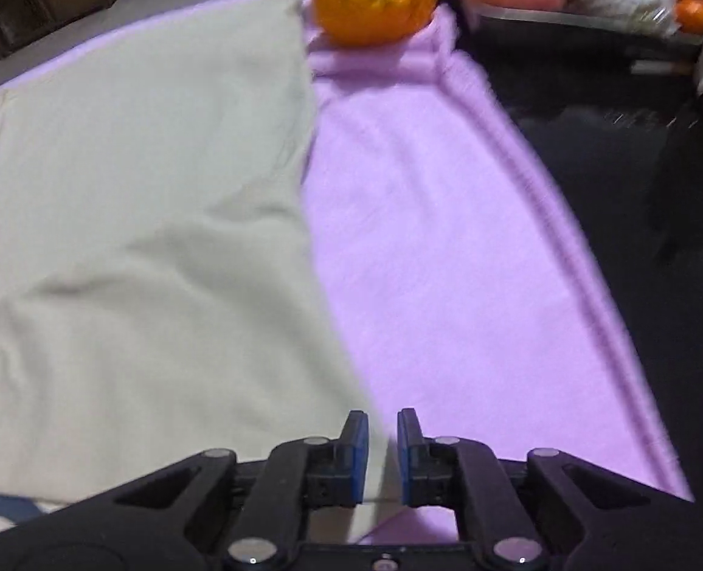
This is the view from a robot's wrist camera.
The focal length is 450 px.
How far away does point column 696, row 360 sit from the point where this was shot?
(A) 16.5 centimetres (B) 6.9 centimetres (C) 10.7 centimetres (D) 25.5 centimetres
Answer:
A
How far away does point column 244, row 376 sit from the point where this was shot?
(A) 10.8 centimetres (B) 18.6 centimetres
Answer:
B
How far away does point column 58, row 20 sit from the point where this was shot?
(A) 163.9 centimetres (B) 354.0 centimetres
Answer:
A
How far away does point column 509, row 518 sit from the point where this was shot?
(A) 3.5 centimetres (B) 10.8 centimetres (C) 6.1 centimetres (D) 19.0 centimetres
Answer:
C
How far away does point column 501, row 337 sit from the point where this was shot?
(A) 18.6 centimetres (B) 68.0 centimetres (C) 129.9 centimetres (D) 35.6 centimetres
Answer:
A
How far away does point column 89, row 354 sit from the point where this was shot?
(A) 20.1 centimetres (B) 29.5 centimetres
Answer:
A
